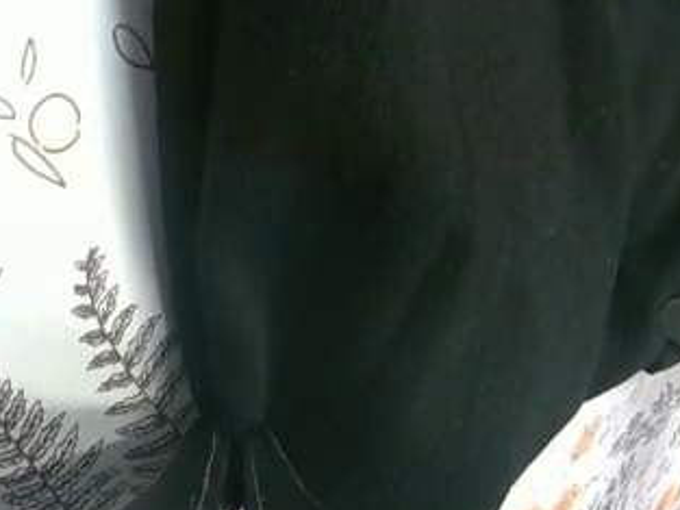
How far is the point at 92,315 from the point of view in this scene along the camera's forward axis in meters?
0.116

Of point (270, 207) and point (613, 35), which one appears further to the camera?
point (613, 35)

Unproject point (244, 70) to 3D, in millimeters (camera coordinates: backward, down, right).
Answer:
(-117, -25, -13)

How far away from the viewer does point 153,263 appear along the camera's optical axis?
0.122 m

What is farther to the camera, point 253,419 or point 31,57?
point 253,419

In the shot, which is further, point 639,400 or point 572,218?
point 639,400

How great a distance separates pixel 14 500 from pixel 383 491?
80mm

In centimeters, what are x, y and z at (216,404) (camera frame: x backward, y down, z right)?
(-14.0, 2.5, -2.1)

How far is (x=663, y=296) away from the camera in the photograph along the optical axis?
0.296 metres

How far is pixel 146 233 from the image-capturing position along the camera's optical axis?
0.119 metres

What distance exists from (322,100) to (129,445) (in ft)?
0.201

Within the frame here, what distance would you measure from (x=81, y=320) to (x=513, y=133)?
8.8 cm

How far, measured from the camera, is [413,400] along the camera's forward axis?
0.166m

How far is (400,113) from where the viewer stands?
0.132 m

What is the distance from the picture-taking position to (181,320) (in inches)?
5.13

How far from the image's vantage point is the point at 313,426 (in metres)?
0.158

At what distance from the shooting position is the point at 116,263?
117 mm

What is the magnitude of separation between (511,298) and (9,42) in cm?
11.8

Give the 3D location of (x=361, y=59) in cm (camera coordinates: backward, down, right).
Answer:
(-12.3, -2.7, 0.3)

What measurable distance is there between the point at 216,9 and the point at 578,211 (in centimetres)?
10.8

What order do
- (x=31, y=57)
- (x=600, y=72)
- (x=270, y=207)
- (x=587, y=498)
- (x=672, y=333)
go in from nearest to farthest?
1. (x=31, y=57)
2. (x=270, y=207)
3. (x=600, y=72)
4. (x=672, y=333)
5. (x=587, y=498)

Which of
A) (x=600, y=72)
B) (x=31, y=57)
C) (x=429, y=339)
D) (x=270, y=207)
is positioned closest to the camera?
(x=31, y=57)

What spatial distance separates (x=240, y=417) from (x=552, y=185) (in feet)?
0.270
